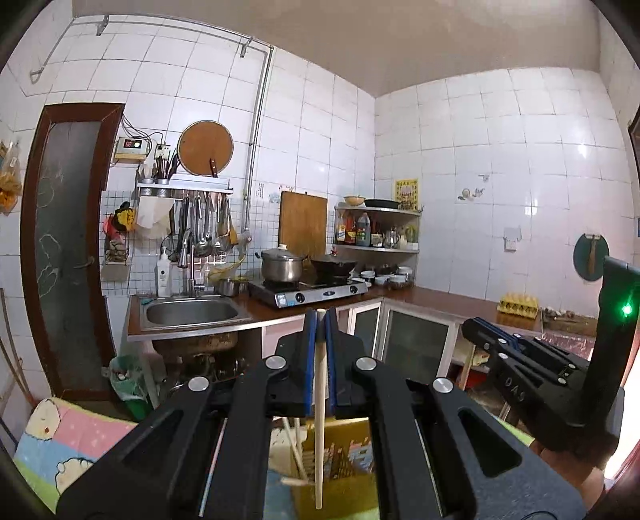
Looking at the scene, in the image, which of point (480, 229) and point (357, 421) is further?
point (480, 229)

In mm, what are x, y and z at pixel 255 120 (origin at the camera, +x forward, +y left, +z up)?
(1495, 450, 934)

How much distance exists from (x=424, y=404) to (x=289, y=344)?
5.4cm

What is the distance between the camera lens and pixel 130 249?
1.097 meters

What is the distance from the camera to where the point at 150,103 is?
1.019 metres

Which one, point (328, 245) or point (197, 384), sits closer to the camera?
point (197, 384)

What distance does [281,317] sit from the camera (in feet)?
3.725

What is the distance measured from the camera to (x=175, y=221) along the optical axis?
48.07 inches

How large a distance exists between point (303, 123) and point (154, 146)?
1.146m

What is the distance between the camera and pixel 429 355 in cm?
137.4

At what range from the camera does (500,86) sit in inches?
50.23

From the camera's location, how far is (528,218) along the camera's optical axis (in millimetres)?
1301

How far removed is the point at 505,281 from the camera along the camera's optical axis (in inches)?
57.36

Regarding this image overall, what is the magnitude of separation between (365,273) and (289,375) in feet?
6.992

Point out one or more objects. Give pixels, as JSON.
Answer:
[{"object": "pale chopstick", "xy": [319, 420]}]

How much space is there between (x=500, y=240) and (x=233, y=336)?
1.870 meters

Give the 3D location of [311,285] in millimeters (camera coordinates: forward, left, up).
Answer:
(1449, 48, -179)

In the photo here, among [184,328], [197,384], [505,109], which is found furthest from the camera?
[505,109]
